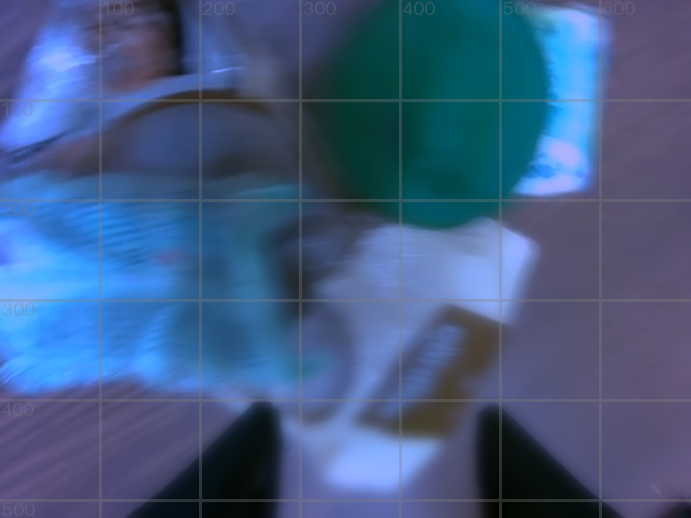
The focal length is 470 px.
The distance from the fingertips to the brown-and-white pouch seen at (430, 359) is 10.9 cm.
